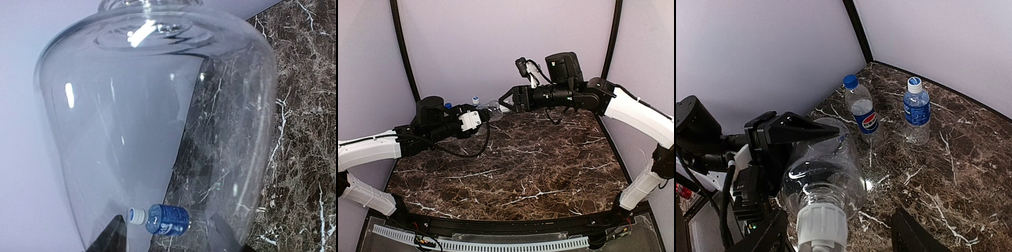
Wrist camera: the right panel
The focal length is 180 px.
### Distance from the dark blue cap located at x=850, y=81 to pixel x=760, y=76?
My estimate is 38.9 centimeters.

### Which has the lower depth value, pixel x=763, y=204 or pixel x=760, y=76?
It looks like pixel x=763, y=204 is nearer.

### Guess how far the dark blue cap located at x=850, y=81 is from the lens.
37.4 centimeters.

